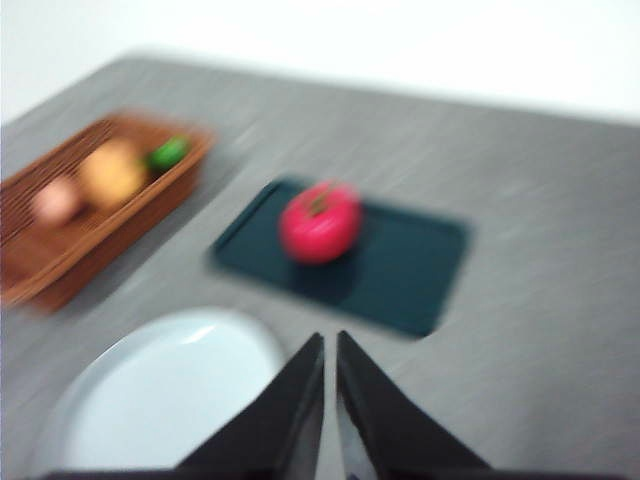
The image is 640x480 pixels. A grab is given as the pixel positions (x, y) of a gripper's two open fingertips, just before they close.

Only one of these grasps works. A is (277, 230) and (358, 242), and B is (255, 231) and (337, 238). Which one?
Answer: A

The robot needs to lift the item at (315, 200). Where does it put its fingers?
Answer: [[278, 233], [363, 222]]

